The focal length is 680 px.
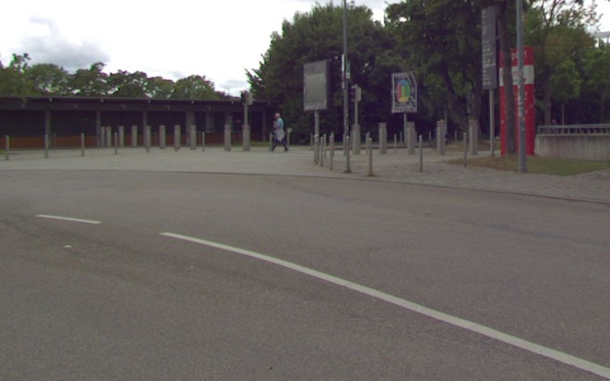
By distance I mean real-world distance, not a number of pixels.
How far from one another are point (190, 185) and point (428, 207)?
21.0 ft

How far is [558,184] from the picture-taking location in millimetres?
12778

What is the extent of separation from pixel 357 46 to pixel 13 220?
4180cm

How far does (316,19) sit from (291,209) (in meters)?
41.8

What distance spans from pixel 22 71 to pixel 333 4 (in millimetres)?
24182

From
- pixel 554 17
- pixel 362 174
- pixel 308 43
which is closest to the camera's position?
pixel 362 174

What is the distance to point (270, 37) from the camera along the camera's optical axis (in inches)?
2050

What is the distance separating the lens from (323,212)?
10189 millimetres

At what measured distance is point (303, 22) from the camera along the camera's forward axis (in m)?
50.4

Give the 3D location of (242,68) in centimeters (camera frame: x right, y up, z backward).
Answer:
(-502, 975, -5640)

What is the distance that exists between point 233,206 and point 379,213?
2605mm

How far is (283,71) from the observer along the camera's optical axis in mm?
52720

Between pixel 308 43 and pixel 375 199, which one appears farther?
pixel 308 43

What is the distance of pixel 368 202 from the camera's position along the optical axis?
11.3 m

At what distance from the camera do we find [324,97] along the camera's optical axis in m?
39.2

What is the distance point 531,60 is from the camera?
2006cm

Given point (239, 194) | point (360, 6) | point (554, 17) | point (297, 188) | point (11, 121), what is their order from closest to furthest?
point (239, 194) → point (297, 188) → point (554, 17) → point (11, 121) → point (360, 6)

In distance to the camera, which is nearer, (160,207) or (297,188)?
(160,207)

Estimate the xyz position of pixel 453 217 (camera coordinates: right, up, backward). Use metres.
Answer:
(2.01, -0.37, -9.08)

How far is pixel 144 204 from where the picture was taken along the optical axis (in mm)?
11620

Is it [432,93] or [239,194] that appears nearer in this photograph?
[239,194]

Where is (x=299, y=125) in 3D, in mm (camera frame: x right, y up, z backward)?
(-259, 4639, -50127)

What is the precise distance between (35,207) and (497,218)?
7.53 meters
